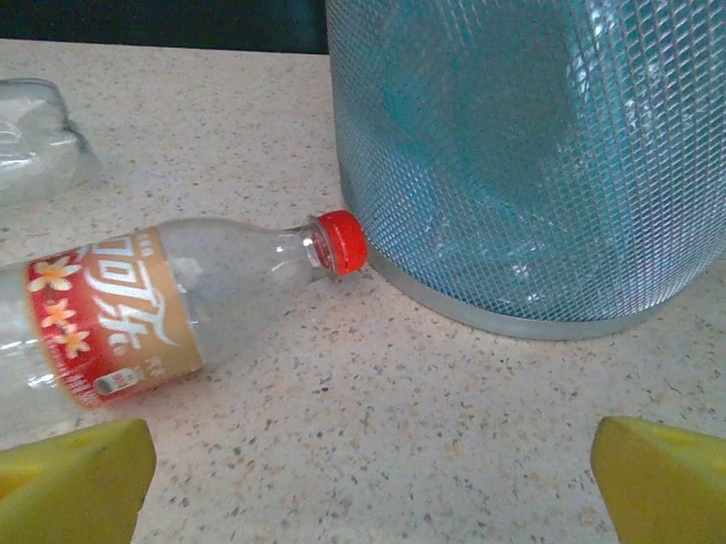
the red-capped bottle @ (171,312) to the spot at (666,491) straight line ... 147 millimetres
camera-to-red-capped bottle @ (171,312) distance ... 157 millimetres
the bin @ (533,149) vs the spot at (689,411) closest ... The bin @ (533,149)
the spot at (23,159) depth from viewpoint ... 233 millimetres
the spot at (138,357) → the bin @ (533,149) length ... 157 millimetres
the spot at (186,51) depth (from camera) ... 413 millimetres
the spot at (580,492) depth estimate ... 171 millimetres
